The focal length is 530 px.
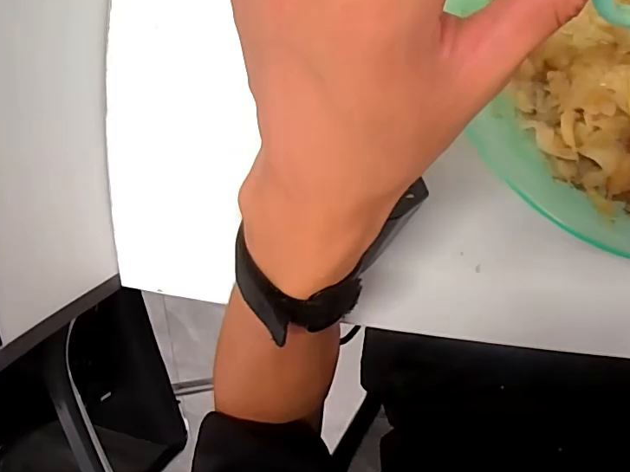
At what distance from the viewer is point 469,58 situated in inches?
5.76

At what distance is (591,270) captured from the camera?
0.894 feet

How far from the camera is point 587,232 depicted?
19.5 cm

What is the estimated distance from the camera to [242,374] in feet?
1.019

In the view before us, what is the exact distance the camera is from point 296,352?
0.289 m

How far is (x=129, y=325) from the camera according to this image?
0.856m

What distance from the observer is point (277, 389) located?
0.305 meters

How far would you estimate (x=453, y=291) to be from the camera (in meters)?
0.306

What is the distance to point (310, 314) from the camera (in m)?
0.233
